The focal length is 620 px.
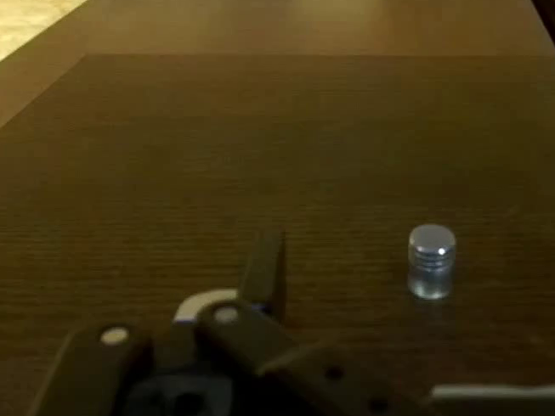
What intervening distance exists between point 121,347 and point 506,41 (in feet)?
2.422

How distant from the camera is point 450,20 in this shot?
0.819 m

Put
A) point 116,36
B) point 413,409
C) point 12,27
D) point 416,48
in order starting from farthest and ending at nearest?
1. point 12,27
2. point 116,36
3. point 416,48
4. point 413,409

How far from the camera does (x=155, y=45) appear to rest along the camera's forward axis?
836mm

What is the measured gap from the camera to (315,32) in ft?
2.711

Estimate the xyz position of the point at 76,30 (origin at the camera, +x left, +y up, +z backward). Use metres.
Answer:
(0.286, 0.256, -0.919)

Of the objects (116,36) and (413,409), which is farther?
(116,36)

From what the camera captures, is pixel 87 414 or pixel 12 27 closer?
pixel 87 414

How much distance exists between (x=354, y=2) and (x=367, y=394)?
900mm

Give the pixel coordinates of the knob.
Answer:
(433, 263)

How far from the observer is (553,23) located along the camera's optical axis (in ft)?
2.626

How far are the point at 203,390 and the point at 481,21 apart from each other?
0.794m

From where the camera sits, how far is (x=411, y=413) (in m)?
0.083

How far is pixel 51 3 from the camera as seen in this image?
44.39 inches

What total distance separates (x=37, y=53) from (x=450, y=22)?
0.551m

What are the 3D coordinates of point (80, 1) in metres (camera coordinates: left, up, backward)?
(0.342, 0.363, -1.115)

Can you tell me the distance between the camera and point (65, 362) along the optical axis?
10.7cm

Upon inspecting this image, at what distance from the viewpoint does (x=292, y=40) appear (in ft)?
2.656
